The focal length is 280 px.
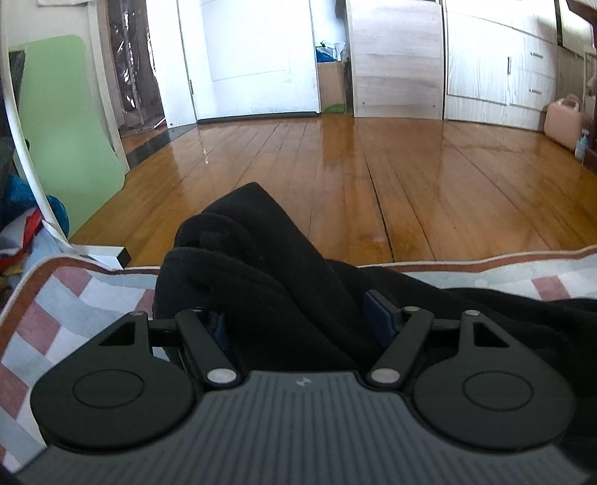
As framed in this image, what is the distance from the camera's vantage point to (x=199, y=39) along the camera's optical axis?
1.125 m

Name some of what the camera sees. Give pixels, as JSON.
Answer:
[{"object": "checked blanket", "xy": [56, 299]}, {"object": "black garment", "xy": [261, 269]}]

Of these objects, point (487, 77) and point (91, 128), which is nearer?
point (91, 128)

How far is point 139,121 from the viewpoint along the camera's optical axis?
1.669m

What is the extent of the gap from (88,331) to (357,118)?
1.292 m

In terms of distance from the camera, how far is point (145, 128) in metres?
1.668

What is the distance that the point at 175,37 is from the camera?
3.659 ft

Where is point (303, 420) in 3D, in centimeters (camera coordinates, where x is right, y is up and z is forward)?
(0.0, -3.9, 5.0)

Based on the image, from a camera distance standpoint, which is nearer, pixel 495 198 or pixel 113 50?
pixel 495 198

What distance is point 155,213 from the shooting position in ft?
2.107

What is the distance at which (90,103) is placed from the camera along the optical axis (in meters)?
0.615

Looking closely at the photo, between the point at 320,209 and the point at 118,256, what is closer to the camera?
the point at 118,256

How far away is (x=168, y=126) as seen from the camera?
1.452 meters

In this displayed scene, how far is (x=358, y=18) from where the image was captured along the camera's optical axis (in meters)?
0.942

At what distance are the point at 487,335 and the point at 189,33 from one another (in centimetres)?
165.9

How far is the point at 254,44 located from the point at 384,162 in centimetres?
95.9

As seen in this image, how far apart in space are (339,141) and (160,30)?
4.091ft

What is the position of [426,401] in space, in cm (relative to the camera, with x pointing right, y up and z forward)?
(2.8, -3.7, 5.0)
